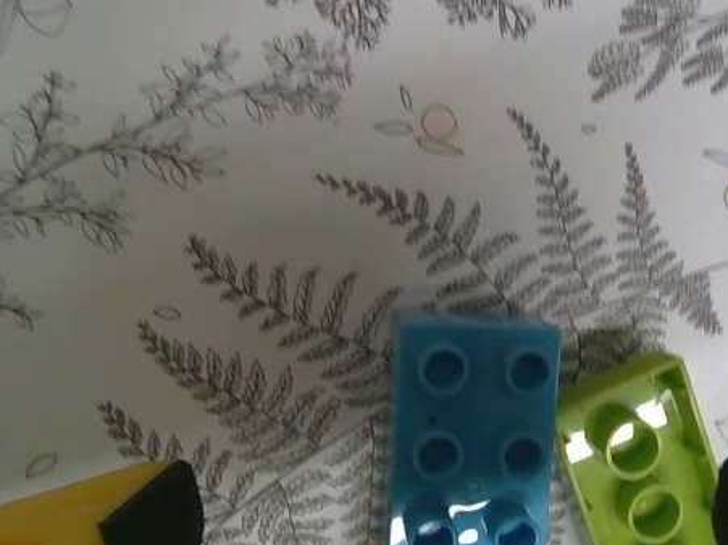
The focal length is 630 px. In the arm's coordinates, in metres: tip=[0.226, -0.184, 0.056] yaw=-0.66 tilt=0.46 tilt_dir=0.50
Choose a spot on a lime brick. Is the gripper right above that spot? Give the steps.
Lime brick: at (641, 508)
Going straight down, the gripper lands at: (431, 440)
Gap right in the picture ≈ 0.050 m
Gap up in the picture ≈ -0.023 m
Picture right, in the arm's axes = (cos(yaw), sin(yaw)) = (cos(-0.66), sin(-0.66)) = (0.790, -0.613)
Picture up, in the arm's axes = (-sin(yaw), cos(yaw)) = (0.613, 0.790)
Move = gap right · picture right + gap up · picture up = 0.050 · (0.790, -0.613) + (-0.023) · (0.613, 0.790) = (0.025, -0.049) m
New position = tip + move = (0.226, -0.184) + (0.025, -0.049) = (0.251, -0.233) m
Distance to move = √(0.025² + (-0.049)²) = 0.055 m
Lined up (within 0.02 m)? 0.055 ≥ 0.02, so no
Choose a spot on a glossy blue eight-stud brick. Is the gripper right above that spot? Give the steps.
Glossy blue eight-stud brick: at (472, 468)
Going straight down, the gripper lands at: (431, 440)
Gap right in the picture ≈ 0.009 m
Gap up in the picture ≈ -0.006 m
Picture right, in the arm's axes = (cos(yaw), sin(yaw)) = (cos(-0.66), sin(-0.66)) = (0.790, -0.613)
Picture up, in the arm's axes = (-sin(yaw), cos(yaw)) = (0.613, 0.790)
Move = gap right · picture right + gap up · picture up = 0.009 · (0.790, -0.613) + (-0.006) · (0.613, 0.790) = (0.003, -0.010) m
New position = tip + move = (0.226, -0.184) + (0.003, -0.010) = (0.229, -0.194) m
Distance to move = √(0.003² + (-0.010)²) = 0.010 m
Lined up (within 0.02 m)? 0.010 < 0.02, so yes
